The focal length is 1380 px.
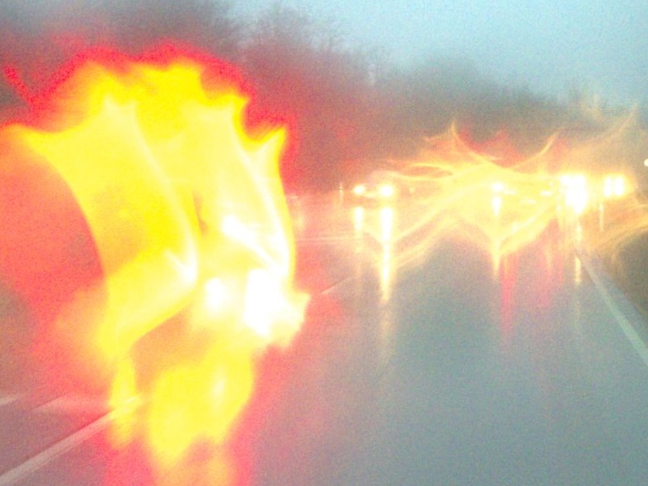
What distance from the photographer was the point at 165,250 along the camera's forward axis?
1795cm

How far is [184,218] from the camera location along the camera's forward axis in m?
17.9

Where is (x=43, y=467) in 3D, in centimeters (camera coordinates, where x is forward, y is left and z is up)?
(753, 144, -111)

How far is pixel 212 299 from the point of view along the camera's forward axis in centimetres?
1785

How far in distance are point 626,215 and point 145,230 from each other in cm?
2685

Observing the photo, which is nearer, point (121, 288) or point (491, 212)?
point (121, 288)

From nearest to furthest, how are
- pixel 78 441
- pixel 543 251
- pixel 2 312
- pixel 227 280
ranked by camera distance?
pixel 78 441 < pixel 227 280 < pixel 2 312 < pixel 543 251

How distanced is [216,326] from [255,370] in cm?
88

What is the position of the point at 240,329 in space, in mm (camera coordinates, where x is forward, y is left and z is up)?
(17925, 1038, -1044)

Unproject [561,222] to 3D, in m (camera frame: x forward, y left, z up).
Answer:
(41.14, -7.12, 0.56)

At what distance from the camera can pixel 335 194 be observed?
70.1 m

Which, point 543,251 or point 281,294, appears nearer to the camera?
point 281,294

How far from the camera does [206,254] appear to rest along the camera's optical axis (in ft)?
58.4

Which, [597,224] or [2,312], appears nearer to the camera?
[2,312]

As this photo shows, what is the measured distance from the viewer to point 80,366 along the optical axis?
17869 millimetres

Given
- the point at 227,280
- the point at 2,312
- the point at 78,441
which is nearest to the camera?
the point at 78,441

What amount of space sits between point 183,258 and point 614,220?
26648mm

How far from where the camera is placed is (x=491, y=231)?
4134cm

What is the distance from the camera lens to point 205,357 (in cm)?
1794

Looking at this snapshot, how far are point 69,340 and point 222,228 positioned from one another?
7.50 ft

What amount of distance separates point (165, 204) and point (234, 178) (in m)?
0.92

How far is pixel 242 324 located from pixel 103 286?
5.89ft

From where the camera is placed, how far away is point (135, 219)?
1801 centimetres
